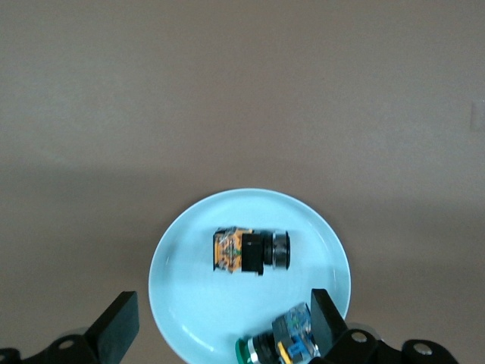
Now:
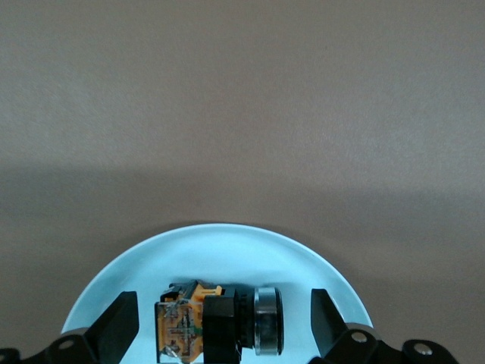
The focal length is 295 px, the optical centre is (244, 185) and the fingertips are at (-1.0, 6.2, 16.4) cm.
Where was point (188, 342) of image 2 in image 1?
[232, 258]
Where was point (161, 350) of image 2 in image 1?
[215, 263]
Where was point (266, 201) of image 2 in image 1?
[281, 176]
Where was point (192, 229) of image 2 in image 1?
[234, 192]
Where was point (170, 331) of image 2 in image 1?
[222, 251]
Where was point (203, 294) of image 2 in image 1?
[241, 232]
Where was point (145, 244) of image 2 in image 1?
[205, 201]
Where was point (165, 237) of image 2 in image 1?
[217, 197]
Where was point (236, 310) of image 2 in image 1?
[261, 242]
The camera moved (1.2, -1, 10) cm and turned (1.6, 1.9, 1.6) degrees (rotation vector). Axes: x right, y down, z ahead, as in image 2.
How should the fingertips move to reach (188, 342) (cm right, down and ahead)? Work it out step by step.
Same point in image 1: (232, 258)
Lens distortion: small
Without the rotation = (232, 258) rotated by (-1.6, -1.9, -1.6) degrees = (224, 267)
Parallax in y = 267 - 342 = -75 px
Pixels from centre = 267 - 185 = 82 px
Depth = (focal length * move down - pixels from centre * move ahead) / parallax = (295 * (-1) - 82 * 10) / (-75) = (-295 - 820) / (-75) = -1115 / (-75) = 14.9 cm
Right of the camera = (x - centre x) * depth / focal length = (188 - 244) * 14.9 / 295 = -2.8 cm
Down from the camera = (y - centre y) * depth / focal length = (342 - 185) * 14.9 / 295 = 7.9 cm
Offset = (right, down, depth) - fingertips = (-2.8, 7.9, 14.9) - (-1.0, 6.2, 16.4) = (-1.8, 1.7, -1.5) cm
Is that point where the fingertips would close? maybe
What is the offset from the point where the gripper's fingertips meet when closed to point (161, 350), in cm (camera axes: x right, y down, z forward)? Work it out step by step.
Same point in image 1: (215, 263)
Lens distortion: small
Without the rotation = (215, 263) rotated by (-1.6, -1.9, -1.6) degrees = (207, 273)
Parallax in y = 273 - 350 = -77 px
Pixels from centre = 273 - 185 = 88 px
Depth = (focal length * move down - pixels from centre * move ahead) / parallax = (295 * (-1) - 88 * 10) / (-77) = (-295 - 880) / (-77) = -1175 / (-77) = 15.3 cm
Right of the camera ≈ -4.4 cm
Down from the camera ≈ 8.7 cm
Offset = (right, down, depth) - fingertips = (-4.4, 8.7, 15.3) - (-1.0, 6.2, 16.4) = (-3.4, 2.5, -1.1) cm
Is that point where the fingertips would close? no
